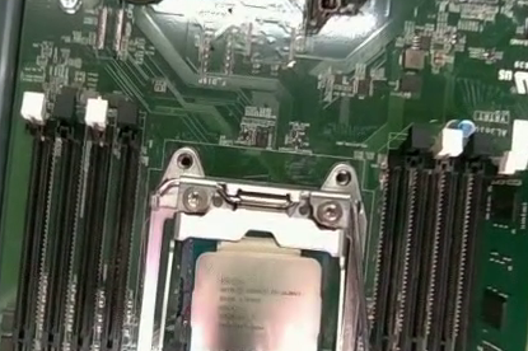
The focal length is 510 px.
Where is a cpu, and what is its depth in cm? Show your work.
Position in the image: (256, 300)
Endpoints: (191, 303), (319, 314)
Apparent size = √((319 - 191)² + (314 - 303)²) = 128 px
Physical size ≈ 4.4 cm
Depth = focal length · physical size / apparent size = 510 · 4.4 / 128 = 17.5 cm
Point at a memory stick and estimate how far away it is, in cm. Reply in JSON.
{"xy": [499, 314], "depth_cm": 15.8}
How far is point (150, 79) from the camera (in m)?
0.179
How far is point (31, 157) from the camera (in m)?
0.174
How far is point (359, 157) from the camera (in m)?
0.179
